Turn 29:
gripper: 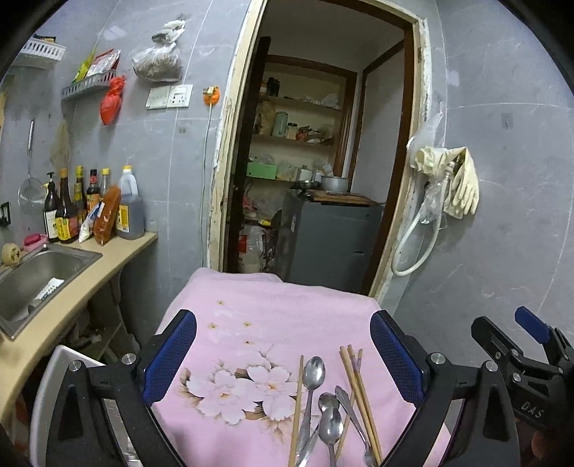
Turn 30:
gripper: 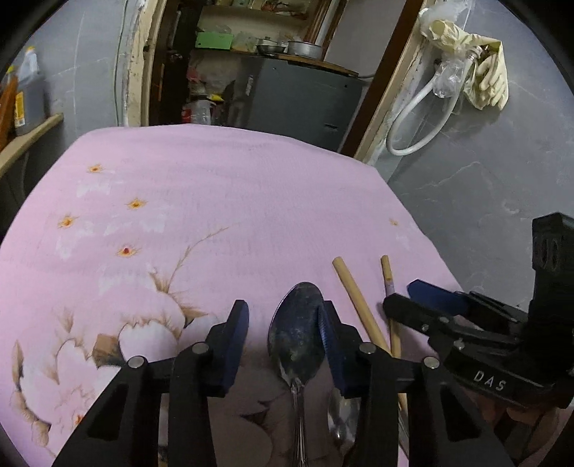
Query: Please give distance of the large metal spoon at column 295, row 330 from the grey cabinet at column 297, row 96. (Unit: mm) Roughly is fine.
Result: 927
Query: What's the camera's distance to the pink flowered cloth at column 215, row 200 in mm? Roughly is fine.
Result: 169
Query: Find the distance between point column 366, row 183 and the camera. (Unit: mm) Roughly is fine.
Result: 280
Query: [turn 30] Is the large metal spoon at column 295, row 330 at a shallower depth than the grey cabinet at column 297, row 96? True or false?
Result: true
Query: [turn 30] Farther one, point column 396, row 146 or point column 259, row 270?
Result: point column 396, row 146
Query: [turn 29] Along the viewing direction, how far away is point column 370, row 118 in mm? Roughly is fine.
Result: 1375
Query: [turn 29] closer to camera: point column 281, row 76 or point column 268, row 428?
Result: point column 268, row 428
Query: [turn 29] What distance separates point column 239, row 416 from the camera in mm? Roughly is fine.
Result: 227
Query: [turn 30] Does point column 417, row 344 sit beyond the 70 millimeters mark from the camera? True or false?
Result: true
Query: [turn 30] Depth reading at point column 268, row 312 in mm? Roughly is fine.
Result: 127
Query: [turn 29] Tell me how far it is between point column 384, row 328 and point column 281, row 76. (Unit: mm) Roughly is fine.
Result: 2229
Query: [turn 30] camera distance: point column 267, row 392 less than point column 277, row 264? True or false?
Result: true
